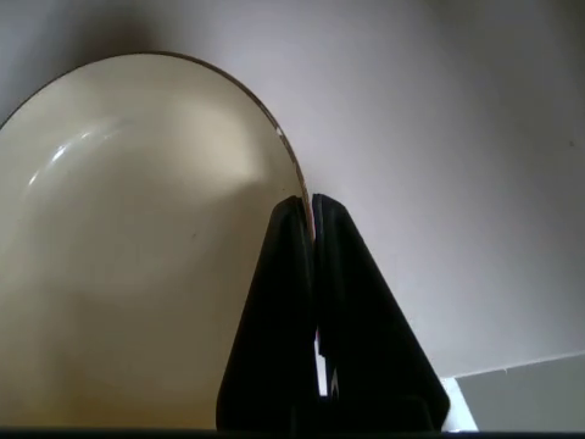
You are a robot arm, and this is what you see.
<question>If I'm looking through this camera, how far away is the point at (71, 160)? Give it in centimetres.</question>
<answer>It's 17.5 cm away.</answer>
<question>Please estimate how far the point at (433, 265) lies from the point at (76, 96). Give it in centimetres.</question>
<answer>Somewhere around 18.1 cm.</answer>
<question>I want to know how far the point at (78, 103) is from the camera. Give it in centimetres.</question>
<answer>About 16.5 cm.</answer>
